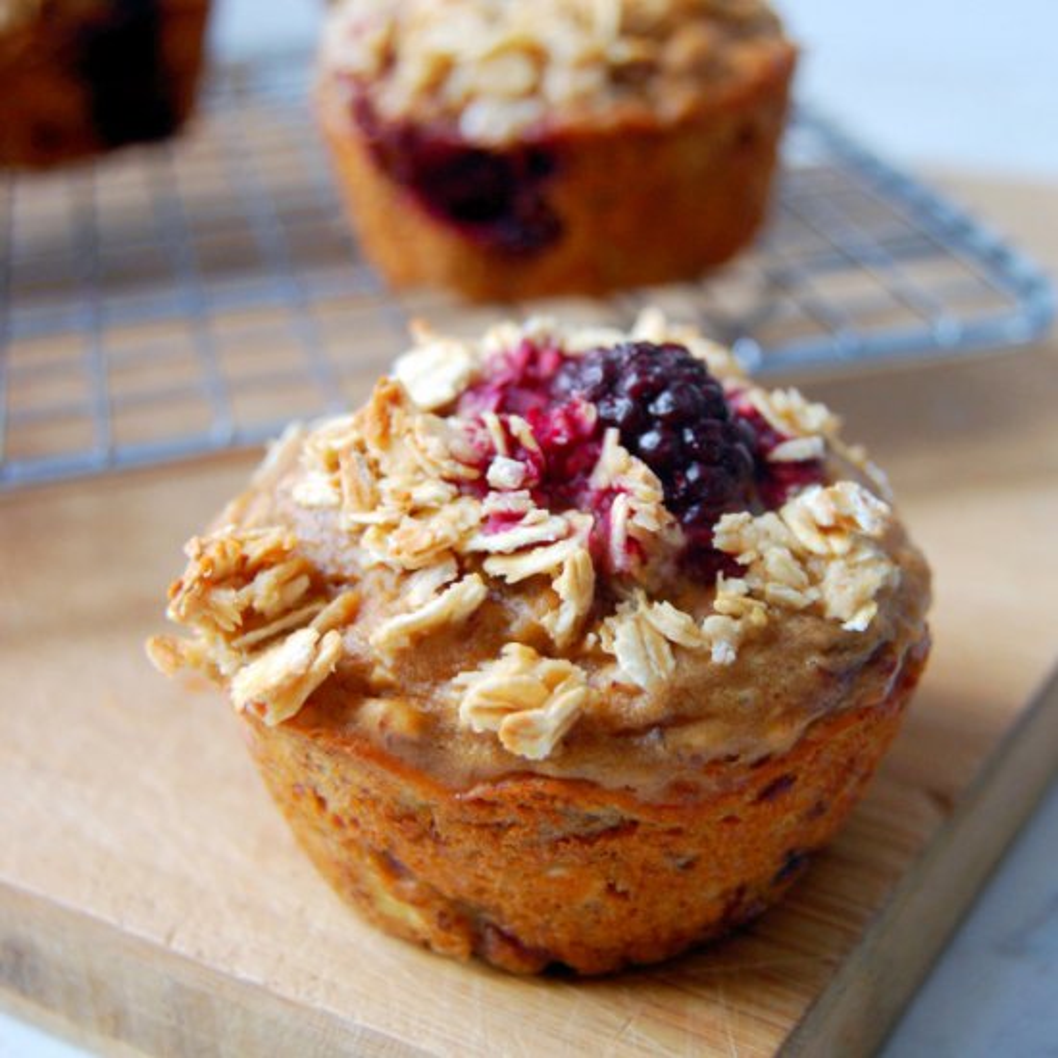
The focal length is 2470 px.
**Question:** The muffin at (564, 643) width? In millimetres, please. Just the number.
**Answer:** 74

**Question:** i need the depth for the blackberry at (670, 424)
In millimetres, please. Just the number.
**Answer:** 242

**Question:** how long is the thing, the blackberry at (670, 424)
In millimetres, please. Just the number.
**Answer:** 21

